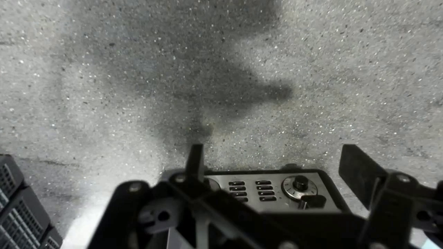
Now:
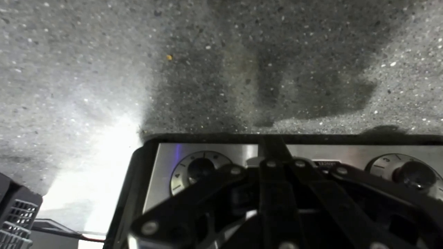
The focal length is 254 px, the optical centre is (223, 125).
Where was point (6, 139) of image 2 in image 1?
[74, 180]
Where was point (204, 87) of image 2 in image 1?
[203, 143]
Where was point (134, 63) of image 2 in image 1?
[173, 131]
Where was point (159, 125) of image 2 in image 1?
[175, 166]
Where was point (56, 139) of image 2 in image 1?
[108, 178]
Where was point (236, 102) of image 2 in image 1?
[218, 151]
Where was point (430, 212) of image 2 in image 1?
on the gripper
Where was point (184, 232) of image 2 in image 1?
on the gripper
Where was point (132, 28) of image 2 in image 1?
[177, 116]
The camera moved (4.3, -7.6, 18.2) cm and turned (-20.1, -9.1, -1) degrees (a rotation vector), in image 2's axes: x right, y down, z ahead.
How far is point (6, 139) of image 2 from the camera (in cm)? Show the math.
Same point in image 1: (74, 180)
Lens distortion: small
Corrected for the turn = (74, 180) rotated by (20.1, 9.1, 1) degrees = (125, 87)
Disparity in x = 125 - 6 = 119 px
Pixels from centre = 125 - 223 = -98 px
Depth = (focal length * move right - pixels from centre * move ahead) / disparity = (254 * 4.3 - (-98) * 18.2) / 119 = (1092.2 - (-1783.6)) / 119 = 2875.8 / 119 = 24.2 cm
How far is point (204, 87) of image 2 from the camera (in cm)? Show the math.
Same point in image 1: (203, 143)
Lens distortion: small
Corrected for the turn = (203, 143) rotated by (20.1, 9.1, 1) degrees = (244, 52)
Disparity in x = 244 - 204 = 40 px
Pixels from centre = 244 - 223 = 21 px
Depth = (focal length * move right - pixels from centre * move ahead) / disparity = (254 * 4.3 - 21 * 18.2) / 40 = (1092.2 - 382.2) / 40 = 710 / 40 = 17.8 cm
